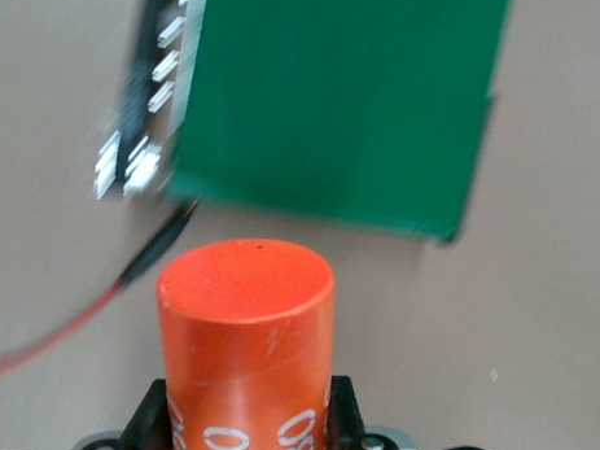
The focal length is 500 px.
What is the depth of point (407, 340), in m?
0.345
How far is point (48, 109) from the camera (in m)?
0.275
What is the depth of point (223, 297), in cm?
11.8
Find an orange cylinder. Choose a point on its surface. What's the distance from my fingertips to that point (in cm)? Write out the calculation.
Where the fingertips would meet: at (252, 404), depth ≈ 16.4 cm
Orange cylinder: at (244, 302), depth ≈ 11.6 cm
Ahead = object depth - fingertip depth = 11.6 - 16.4 = -4.8 cm
Right of the fingertips ≈ 0.1 cm
Down from the fingertips ≈ -4.2 cm
Total distance = √(ahead² + right² + down²) = √((-4.8)² + 0.1² + (-4.2)²) = 6.4 cm
